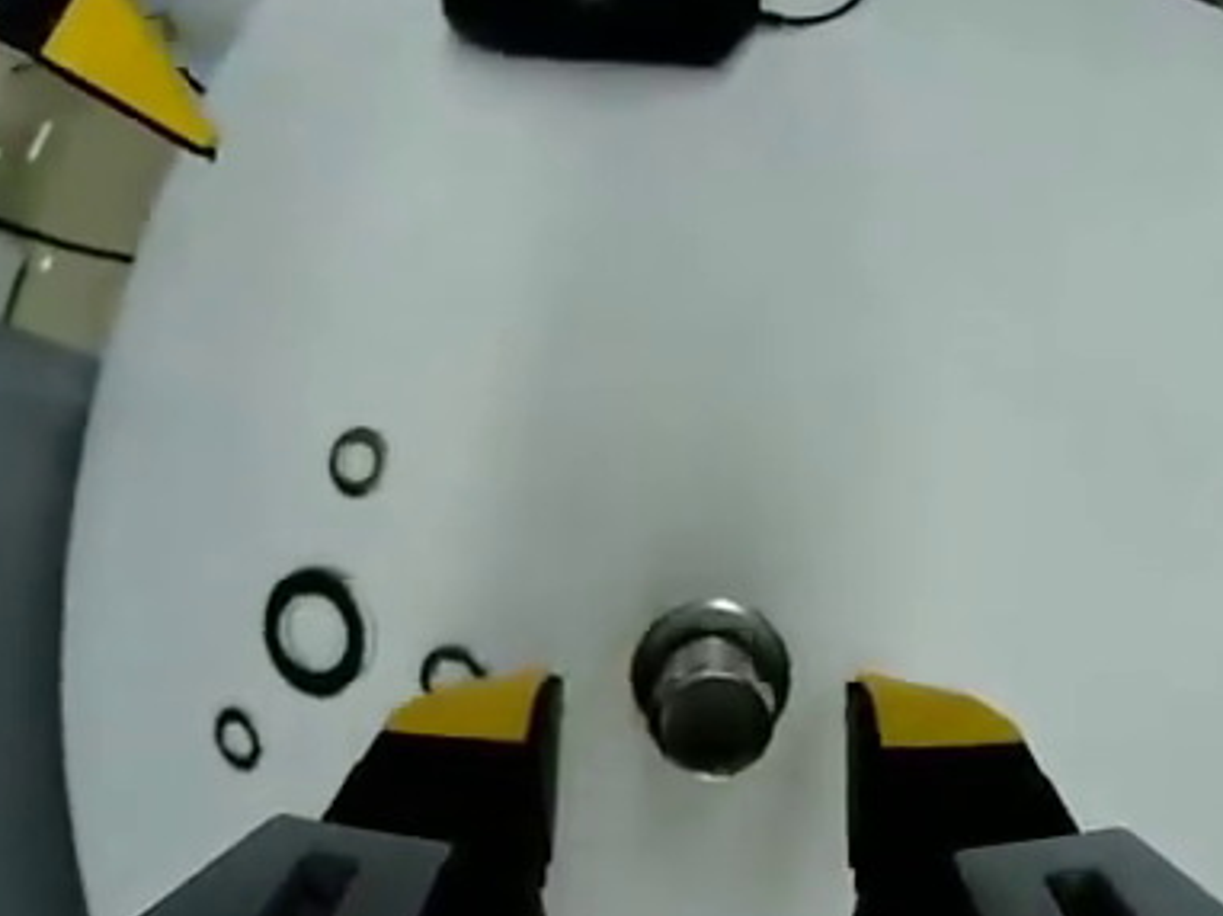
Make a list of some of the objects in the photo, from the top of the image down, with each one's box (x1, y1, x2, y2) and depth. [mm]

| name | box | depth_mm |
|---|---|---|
| black rubber ring | [263, 567, 368, 698] | 165 |
| metal cylinder | [631, 599, 791, 778] | 93 |
| black rubber ring | [631, 612, 791, 721] | 143 |

